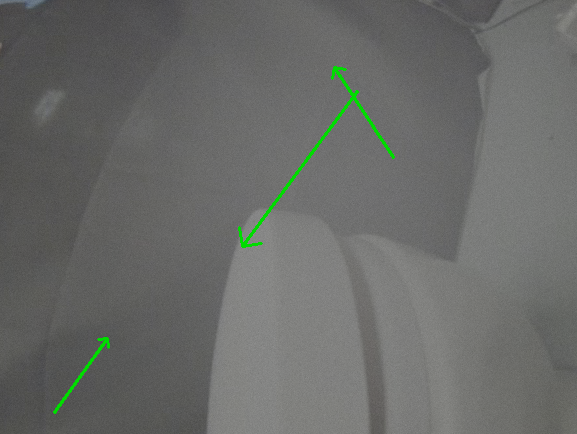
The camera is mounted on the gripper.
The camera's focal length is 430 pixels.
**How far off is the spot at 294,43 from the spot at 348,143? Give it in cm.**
28.6cm

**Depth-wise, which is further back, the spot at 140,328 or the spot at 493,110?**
the spot at 493,110

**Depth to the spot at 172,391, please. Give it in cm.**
65.3cm

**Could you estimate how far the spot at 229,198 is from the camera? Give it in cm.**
75.4cm

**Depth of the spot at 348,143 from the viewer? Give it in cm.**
83.1cm

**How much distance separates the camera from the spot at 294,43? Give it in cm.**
84.6cm

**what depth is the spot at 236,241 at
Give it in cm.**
74.1cm

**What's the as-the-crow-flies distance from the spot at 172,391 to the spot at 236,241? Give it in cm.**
30.6cm

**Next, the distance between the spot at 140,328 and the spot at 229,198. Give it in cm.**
28.7cm

